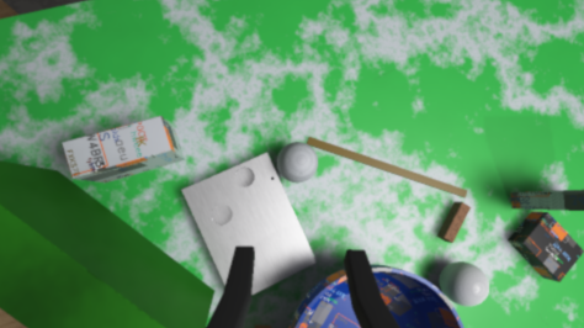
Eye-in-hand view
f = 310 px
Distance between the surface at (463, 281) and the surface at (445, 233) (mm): 66mm
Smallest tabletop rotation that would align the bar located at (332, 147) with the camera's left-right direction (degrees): 17 degrees
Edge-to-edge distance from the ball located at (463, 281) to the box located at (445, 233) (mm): 25mm
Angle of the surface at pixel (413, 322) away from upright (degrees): 45 degrees
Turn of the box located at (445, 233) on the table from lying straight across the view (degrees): 60 degrees
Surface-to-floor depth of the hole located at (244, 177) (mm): 8mm
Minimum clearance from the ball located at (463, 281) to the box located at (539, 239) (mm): 77mm
